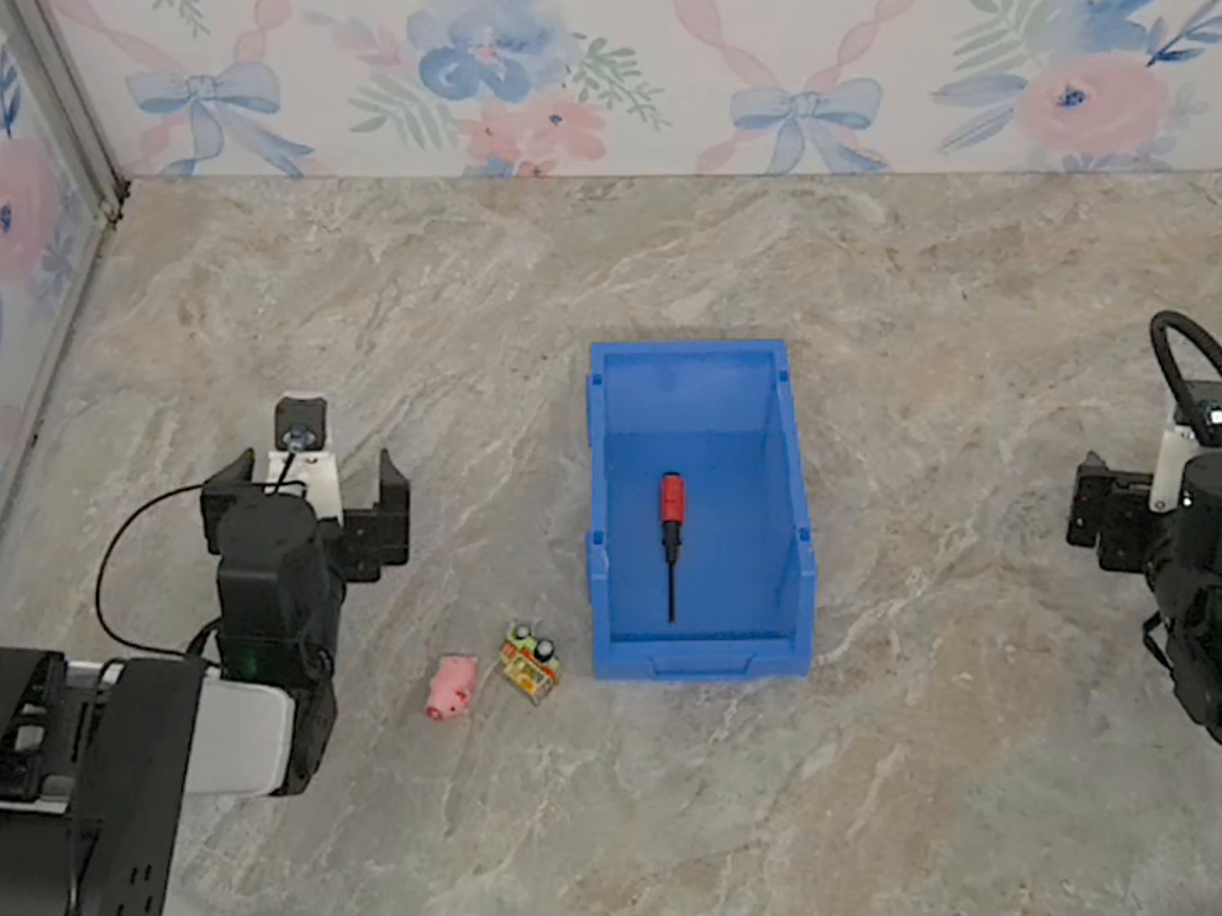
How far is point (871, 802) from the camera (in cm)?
86.3
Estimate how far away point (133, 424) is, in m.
1.055
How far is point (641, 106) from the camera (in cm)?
119.4
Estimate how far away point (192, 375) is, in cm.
109.1
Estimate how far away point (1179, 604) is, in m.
0.766
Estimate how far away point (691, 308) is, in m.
1.137
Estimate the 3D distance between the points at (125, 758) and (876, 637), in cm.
59.4
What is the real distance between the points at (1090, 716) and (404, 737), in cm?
49.0
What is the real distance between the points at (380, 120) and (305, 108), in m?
0.071
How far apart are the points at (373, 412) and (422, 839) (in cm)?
35.5
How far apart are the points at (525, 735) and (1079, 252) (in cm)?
67.5
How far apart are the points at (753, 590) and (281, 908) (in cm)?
39.3
